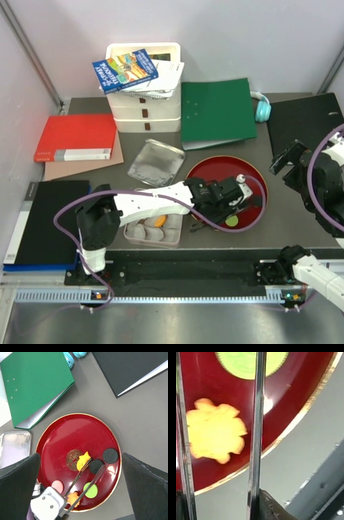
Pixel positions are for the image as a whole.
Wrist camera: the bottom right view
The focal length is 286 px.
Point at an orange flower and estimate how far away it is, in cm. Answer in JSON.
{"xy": [215, 431], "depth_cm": 18.9}
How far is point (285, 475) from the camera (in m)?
0.224
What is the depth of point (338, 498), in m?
0.242
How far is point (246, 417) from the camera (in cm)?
19.7
